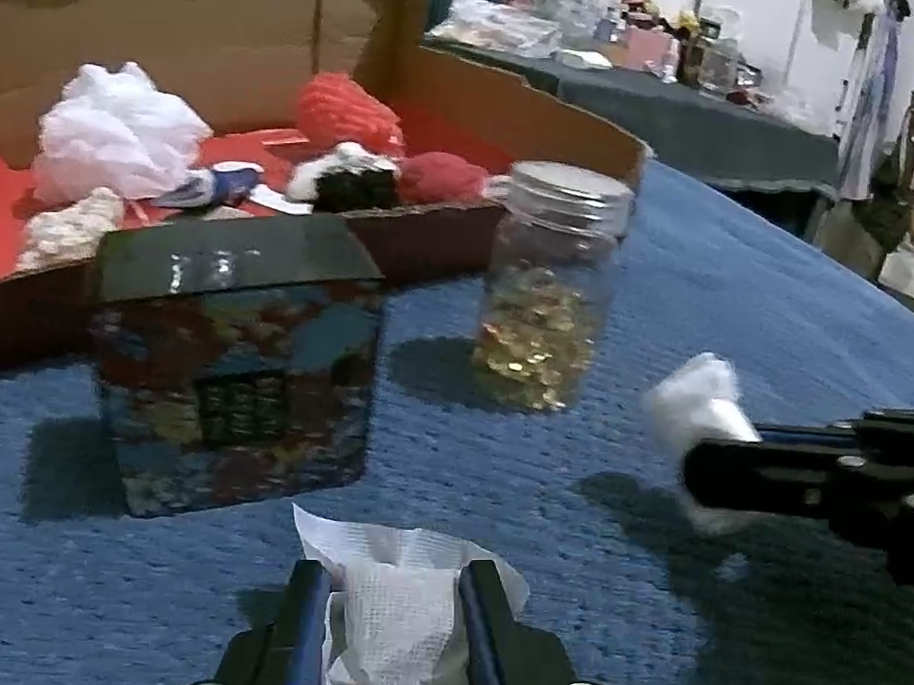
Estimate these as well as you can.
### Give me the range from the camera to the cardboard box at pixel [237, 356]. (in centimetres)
13.5 cm

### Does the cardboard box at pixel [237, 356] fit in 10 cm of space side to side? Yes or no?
Yes

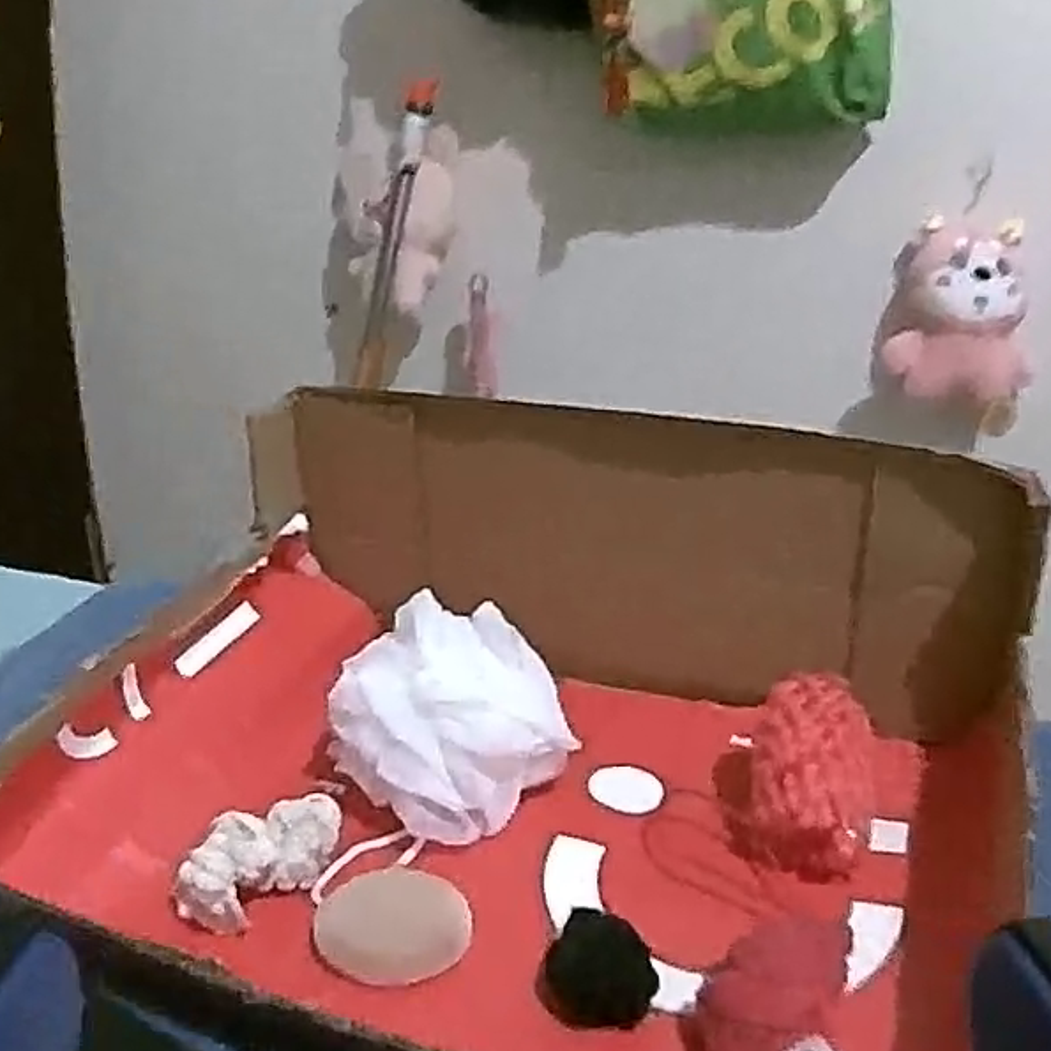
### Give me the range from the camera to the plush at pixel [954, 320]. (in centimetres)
113.3 cm

